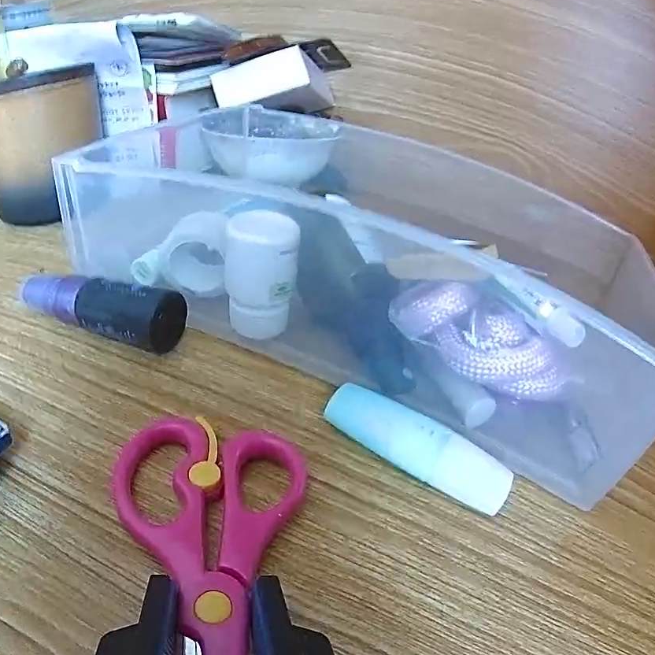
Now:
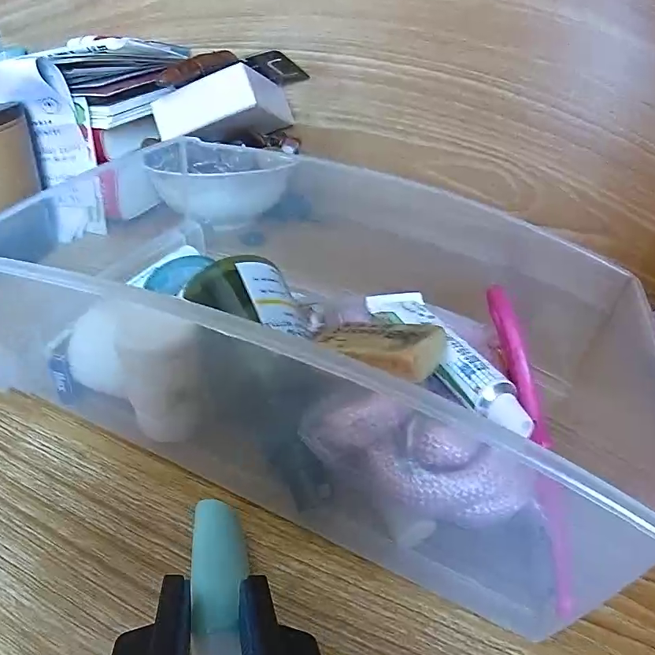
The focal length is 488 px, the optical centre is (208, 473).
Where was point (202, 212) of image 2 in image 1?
[258, 173]
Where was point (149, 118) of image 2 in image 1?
[208, 89]
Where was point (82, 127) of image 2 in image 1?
[147, 91]
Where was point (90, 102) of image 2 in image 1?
[157, 69]
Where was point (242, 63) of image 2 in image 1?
[297, 46]
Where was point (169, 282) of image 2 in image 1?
hidden
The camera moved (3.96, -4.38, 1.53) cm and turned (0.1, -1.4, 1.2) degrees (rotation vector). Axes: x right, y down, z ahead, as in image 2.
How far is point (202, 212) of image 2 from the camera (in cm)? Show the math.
Match in image 1: (258, 173)
Lens distortion: too large to triangulate
Estimated depth ~ 26.5 cm
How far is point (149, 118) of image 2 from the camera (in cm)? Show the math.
Match in image 1: (208, 89)
Lens distortion: too large to triangulate
Estimated depth ~ 27.0 cm
